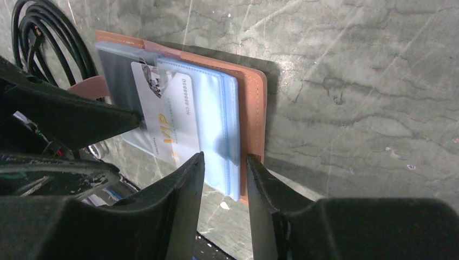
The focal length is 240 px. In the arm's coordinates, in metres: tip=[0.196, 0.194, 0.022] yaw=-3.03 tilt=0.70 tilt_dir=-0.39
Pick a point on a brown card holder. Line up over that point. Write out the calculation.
Brown card holder: at (252, 81)
Spot straight below the gripper: (227, 156)
Error right in the image: about 0.014 m
Error up in the image: about 0.052 m
Image right, in the arm's axes = (cos(yaw), sin(yaw)) = (cos(-3.03), sin(-3.03)) = (-0.994, -0.111)
Image up, in the arm's axes = (-sin(yaw), cos(yaw)) = (0.111, -0.994)
Move = error right * image right + error up * image up = 0.014 * (-0.994, -0.111) + 0.052 * (0.111, -0.994) = (-0.008, -0.053) m
Goal = tip + move = (0.196, 0.194) + (-0.008, -0.053) = (0.188, 0.141) m
Length of the move = sqrt((-0.008)^2 + (-0.053)^2) = 0.054 m
Lined up already (within 0.02 m)? 0.054 >= 0.02, so no
